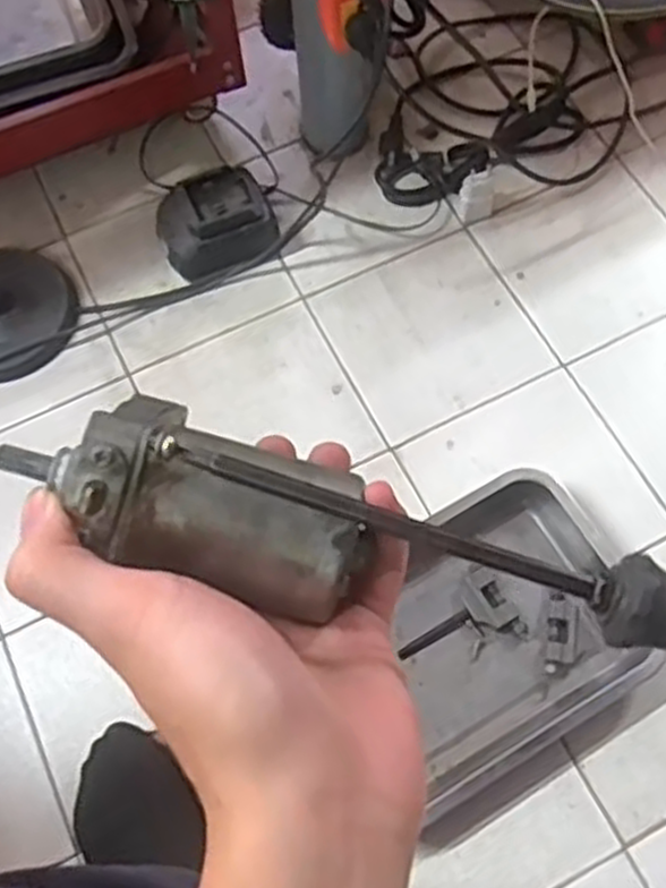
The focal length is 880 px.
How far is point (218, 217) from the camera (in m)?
0.915
